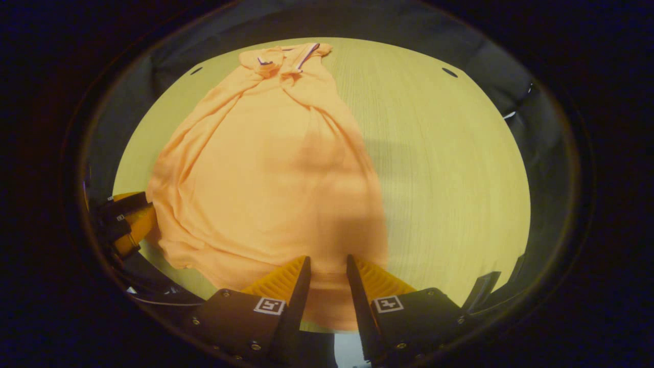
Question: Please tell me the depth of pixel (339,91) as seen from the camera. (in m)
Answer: 0.199m

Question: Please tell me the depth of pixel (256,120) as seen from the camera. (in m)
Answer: 0.170m

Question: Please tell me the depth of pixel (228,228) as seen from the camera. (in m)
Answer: 0.134m

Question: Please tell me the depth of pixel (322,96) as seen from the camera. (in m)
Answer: 0.178m

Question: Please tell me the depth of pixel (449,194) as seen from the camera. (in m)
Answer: 0.152m

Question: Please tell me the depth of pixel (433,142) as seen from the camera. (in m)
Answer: 0.173m

